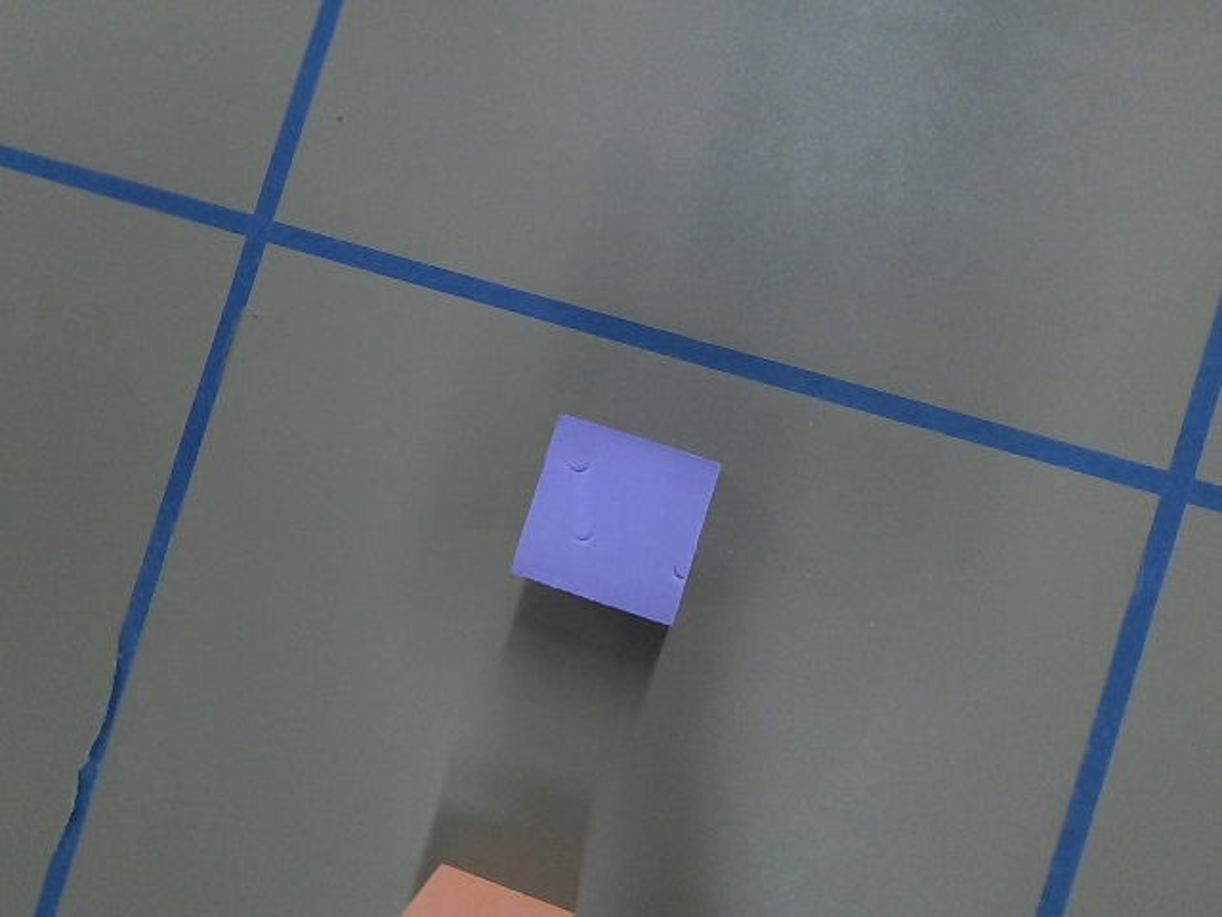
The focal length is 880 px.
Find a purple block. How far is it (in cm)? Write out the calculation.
Location: (621, 501)
Edge pixels: (590, 598), (641, 438)
Apparent span = √((641 - 590)² + (598 - 438)²) = 168 px
True span ≈ 6.0 cm
Depth = focal length · true span / apparent span = 880 · 6.0 / 168 = 31.4 cm
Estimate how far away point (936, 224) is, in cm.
36.7
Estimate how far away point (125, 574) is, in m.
0.401
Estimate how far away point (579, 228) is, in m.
0.385
